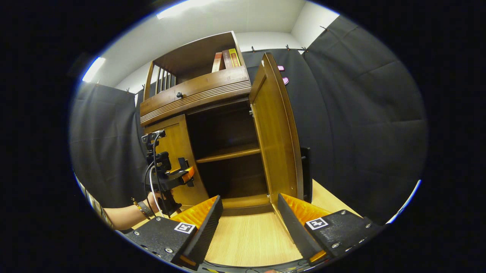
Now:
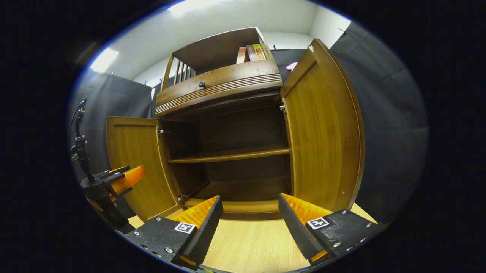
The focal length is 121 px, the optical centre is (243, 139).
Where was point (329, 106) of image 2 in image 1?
[275, 116]
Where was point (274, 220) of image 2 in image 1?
[258, 214]
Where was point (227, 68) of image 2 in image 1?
[202, 78]
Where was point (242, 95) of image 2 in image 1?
[217, 102]
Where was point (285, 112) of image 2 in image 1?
[253, 117]
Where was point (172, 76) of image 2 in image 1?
[154, 83]
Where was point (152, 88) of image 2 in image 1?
[135, 94]
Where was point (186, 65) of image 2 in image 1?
[166, 72]
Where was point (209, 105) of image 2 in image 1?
[187, 113]
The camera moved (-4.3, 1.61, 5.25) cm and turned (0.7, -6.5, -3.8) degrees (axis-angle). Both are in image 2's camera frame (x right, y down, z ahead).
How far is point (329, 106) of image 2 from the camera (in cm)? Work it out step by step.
In image 1: (275, 116)
Lens distortion: too large to triangulate
Estimated depth ~ 13.4 cm
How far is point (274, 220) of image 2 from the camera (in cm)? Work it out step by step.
In image 1: (258, 214)
Lens distortion: too large to triangulate
Estimated depth ~ 44.3 cm
